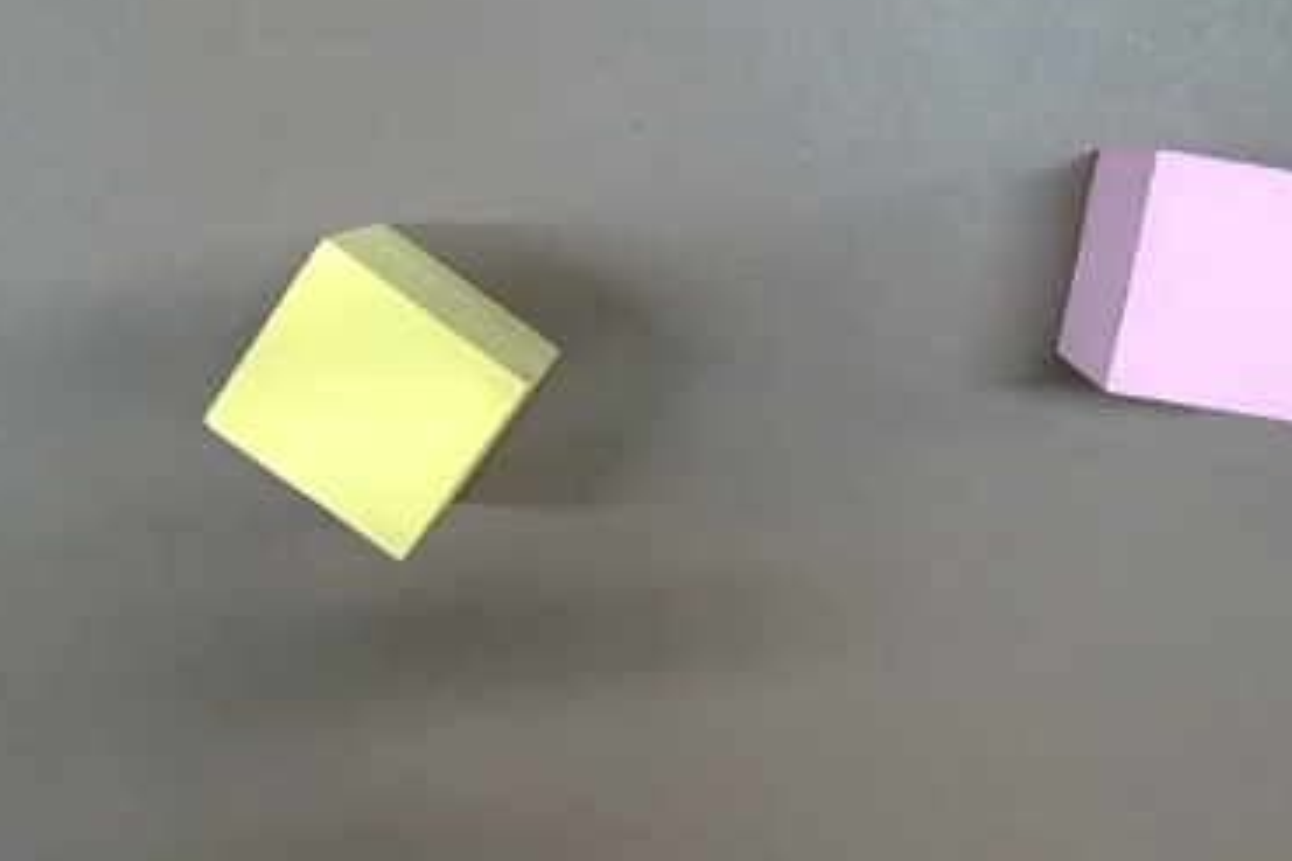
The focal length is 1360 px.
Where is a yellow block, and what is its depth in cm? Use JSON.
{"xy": [383, 379], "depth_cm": 34.5}
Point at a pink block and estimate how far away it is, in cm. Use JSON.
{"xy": [1223, 274], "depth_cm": 32.9}
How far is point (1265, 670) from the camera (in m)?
0.42
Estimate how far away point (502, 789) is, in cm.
43.8
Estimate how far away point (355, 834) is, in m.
0.44
